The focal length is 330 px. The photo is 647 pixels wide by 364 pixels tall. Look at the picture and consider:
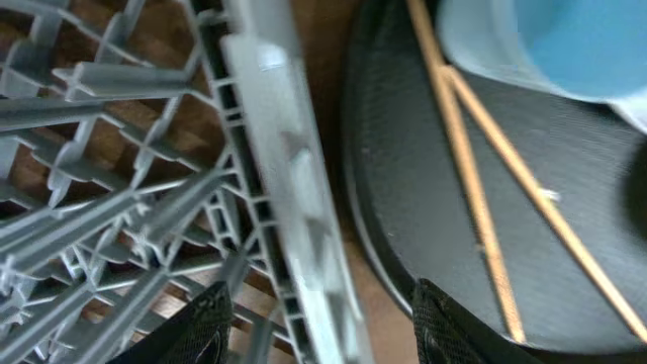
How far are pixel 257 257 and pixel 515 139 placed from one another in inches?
6.77

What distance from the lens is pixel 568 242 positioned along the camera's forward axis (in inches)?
8.21

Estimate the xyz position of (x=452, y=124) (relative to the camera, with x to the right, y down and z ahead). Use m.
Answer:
(0.074, -0.034, 0.189)

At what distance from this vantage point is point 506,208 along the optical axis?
8.12 inches

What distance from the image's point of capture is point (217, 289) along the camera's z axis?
0.086 meters

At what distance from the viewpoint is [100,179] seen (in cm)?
20.0

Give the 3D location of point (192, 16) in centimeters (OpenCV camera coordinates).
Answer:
(-6.9, -8.7, 17.0)

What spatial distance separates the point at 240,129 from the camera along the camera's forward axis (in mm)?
187

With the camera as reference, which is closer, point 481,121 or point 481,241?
point 481,121

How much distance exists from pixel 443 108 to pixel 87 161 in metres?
0.217

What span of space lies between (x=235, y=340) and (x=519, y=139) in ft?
0.735

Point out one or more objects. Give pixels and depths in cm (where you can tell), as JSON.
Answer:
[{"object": "chopsticks", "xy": [475, 202], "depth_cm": 20.4}, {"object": "blue cup", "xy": [576, 40]}]

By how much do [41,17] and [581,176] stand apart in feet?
1.059

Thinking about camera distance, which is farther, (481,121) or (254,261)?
(254,261)

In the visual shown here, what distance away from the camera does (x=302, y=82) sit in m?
0.181

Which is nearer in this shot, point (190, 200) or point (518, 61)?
point (518, 61)

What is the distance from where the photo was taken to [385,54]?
0.598 ft

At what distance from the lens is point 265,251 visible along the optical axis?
20.2 centimetres
